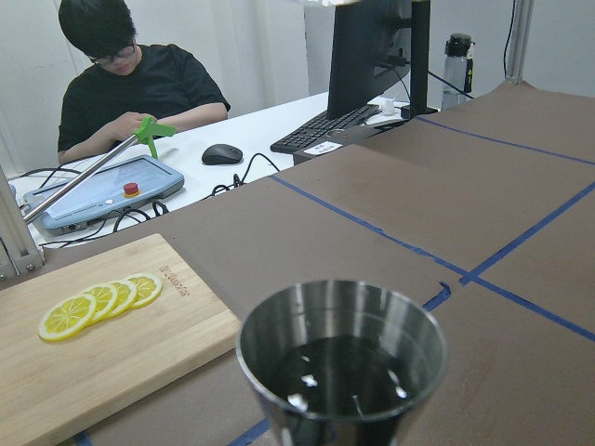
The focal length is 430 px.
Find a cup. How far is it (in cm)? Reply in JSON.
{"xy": [341, 358], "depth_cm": 23.6}
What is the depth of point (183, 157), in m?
1.166
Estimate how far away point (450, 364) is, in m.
0.380
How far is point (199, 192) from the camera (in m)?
0.968
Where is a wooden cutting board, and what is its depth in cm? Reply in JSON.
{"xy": [60, 387], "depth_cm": 36.6}
